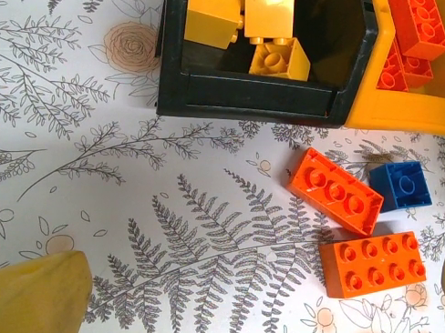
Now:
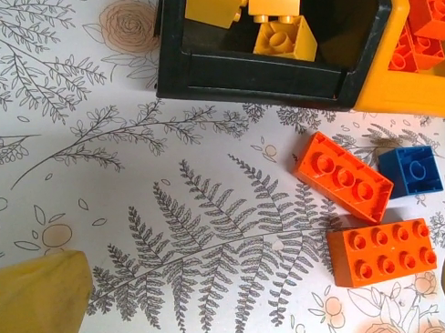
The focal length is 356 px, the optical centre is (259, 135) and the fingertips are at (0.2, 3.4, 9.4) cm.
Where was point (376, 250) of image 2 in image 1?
[366, 261]
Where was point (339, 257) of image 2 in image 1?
[331, 268]
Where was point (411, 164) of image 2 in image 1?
[401, 179]
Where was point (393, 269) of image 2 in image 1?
[383, 281]
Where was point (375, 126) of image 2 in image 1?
[366, 142]
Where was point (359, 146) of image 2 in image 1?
[351, 162]
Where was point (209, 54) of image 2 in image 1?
[206, 74]
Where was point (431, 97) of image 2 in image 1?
[420, 115]
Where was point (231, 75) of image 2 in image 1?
[227, 93]
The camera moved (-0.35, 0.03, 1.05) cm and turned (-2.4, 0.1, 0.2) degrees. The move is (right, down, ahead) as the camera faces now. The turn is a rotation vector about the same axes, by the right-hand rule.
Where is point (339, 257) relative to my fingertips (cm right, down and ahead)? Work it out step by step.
In image 1: (331, 268)
Lens distortion: small
With the camera's turn undone = (331, 268) rotated by (2.4, -0.1, -0.2) degrees = (330, 251)
Parallax in x = 330 - 339 = -9 px, too small to triangulate
Estimated depth ≈ 20.9 cm
Right of the camera = (x - centre x) · depth / focal length = (339 - 259) · 20.9 / 356 = 4.7 cm
Down from the camera = (y - centre y) · depth / focal length = (257 - 135) · 20.9 / 356 = 7.2 cm
Offset = (right, down, depth) - fingertips = (4.7, 7.2, 20.9) - (0.2, 3.4, 9.4) = (4.5, 3.8, 11.5) cm
If I closed now, would that point be between the fingertips? no
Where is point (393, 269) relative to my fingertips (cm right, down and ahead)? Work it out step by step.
In image 1: (383, 281)
Lens distortion: small
With the camera's turn undone = (383, 281) rotated by (2.4, -0.1, -0.2) degrees = (381, 263)
Parallax in x = 381 - 393 = -12 px
Pixels from centre = 381 - 259 = 122 px
Depth = (focal length · move right - pixels from centre · move ahead) / parallax = (356 · (-0.35) - 122 · 1.05) / (-12) = (-124.6 - 128.1) / (-12) = -252.7 / (-12) = 21.1 cm
Right of the camera ≈ 8.0 cm
Down from the camera ≈ 8.1 cm
Offset = (right, down, depth) - fingertips = (8.0, 8.1, 21.1) - (0.2, 3.4, 9.4) = (7.8, 4.7, 11.7) cm
If I closed now, would that point be between the fingertips? no
